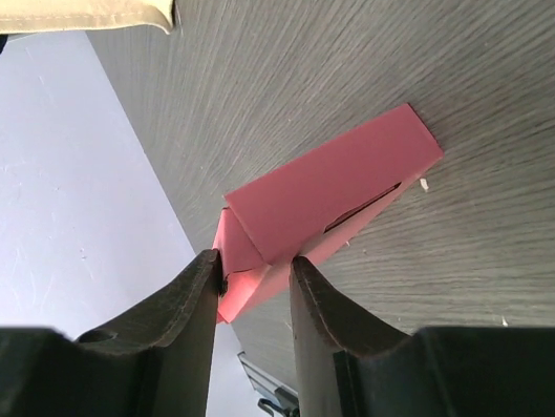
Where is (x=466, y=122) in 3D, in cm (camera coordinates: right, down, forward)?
(6.2, -2.8, 13.7)

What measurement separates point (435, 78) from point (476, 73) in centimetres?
1.5

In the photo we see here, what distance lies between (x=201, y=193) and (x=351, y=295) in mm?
270

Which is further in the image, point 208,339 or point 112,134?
point 112,134

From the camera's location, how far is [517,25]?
11.2 cm

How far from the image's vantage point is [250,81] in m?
0.26

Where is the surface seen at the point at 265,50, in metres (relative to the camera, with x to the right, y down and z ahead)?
(-0.006, -0.086, 0.225)

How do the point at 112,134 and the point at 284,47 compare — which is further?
the point at 112,134

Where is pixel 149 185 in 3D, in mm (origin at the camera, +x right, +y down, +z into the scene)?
(-234, -42, 742)

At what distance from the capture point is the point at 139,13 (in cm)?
30.7

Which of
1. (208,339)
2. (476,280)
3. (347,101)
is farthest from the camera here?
(347,101)

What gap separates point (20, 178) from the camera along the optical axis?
0.68m

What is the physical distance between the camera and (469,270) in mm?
165

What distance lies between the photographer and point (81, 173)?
70.8 centimetres

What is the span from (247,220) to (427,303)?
117mm

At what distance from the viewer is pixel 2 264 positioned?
0.65 m

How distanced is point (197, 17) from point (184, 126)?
0.512 feet

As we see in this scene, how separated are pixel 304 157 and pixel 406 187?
0.183 feet

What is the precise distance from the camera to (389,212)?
0.632ft

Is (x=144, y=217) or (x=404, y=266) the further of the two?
(x=144, y=217)

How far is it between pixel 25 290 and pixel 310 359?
0.71m

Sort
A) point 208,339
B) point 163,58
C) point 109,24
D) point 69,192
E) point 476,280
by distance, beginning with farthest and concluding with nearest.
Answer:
point 69,192, point 163,58, point 109,24, point 476,280, point 208,339

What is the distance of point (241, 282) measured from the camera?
5.56 inches
